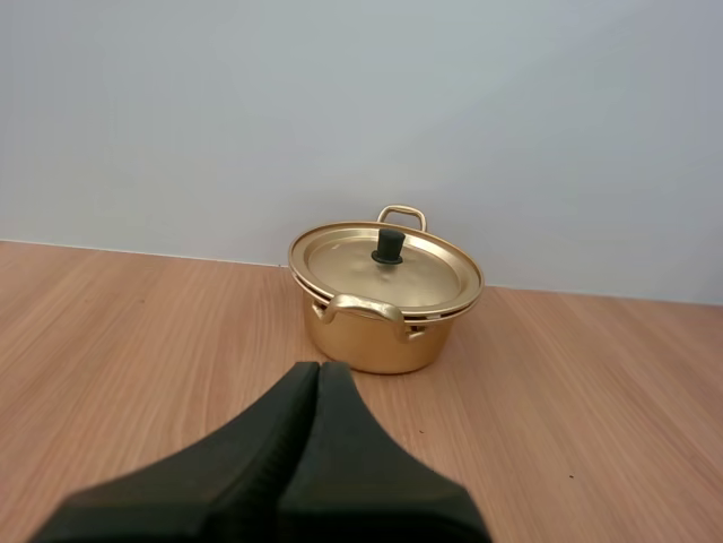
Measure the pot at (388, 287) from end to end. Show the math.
Real size ≈ 16.2 cm
Opposite edges: (304, 317), (476, 265)
Apparent size = √((476 - 304)² + (317 - 265)²) = 180 px
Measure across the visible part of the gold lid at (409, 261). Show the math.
Real size ≈ 16.9 cm
Opposite edges: (299, 237), (483, 278)
Apparent size = √((483 - 299)² + (278 - 237)²) = 189 px
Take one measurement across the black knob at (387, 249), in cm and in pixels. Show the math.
Real size ≈ 2.9 cm
Opposite edges: (386, 264), (390, 230)
Apparent size = √((390 - 386)² + (264 - 230)²) = 34 px
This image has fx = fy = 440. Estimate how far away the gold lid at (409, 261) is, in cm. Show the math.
Depth = focal length × real size / apparent size = 440 × 16.9 / 189 = 39.3 cm
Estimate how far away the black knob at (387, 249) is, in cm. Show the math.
Depth = focal length × real size / apparent size = 440 × 2.9 / 34 = 37.5 cm
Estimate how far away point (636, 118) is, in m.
0.459
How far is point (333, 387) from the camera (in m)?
0.105
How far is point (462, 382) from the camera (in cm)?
36.9
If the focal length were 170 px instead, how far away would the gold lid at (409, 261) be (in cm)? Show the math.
Depth = focal length × real size / apparent size = 170 × 16.9 / 189 = 15.2 cm
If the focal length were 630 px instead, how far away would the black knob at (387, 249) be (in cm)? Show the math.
Depth = focal length × real size / apparent size = 630 × 2.9 / 34 = 53.7 cm
